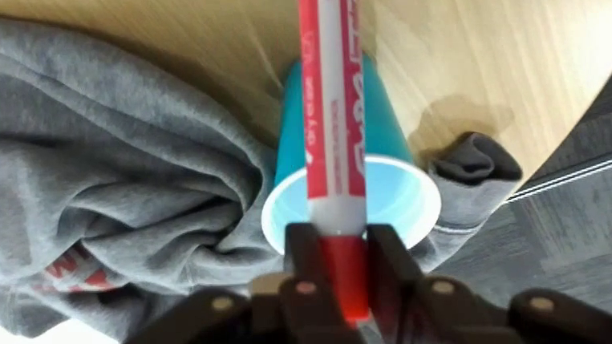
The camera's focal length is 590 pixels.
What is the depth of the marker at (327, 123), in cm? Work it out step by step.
True span ≈ 1.7 cm
Endpoints: (304, 124), (364, 122)
Span in the image = √((364 - 304)² + (124 - 122)²) = 60 px
Depth = focal length × true span / span in the image = 590 × 1.7 / 60 = 16.7 cm
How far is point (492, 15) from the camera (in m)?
0.350
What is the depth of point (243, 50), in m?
0.377
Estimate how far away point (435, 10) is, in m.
0.348
